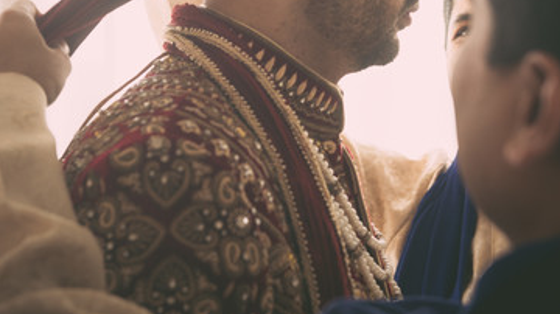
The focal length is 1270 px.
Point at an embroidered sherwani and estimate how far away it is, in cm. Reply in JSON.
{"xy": [226, 190], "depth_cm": 88.4}
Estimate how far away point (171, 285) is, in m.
0.85
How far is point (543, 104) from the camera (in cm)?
71.1
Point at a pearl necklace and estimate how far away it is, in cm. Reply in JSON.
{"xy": [321, 171], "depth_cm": 102.6}
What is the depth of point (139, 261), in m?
0.85
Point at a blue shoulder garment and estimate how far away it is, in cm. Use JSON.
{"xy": [441, 241], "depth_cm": 125.7}
